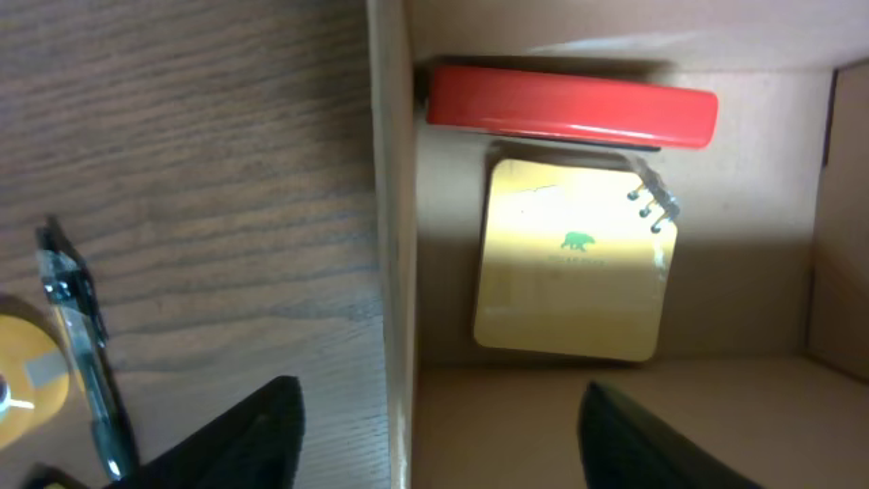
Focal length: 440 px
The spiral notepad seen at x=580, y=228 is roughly 8.1 cm across.
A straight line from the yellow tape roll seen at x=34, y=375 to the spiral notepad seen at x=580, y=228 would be 24.3 cm long.
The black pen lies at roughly 19.1 cm from the camera.
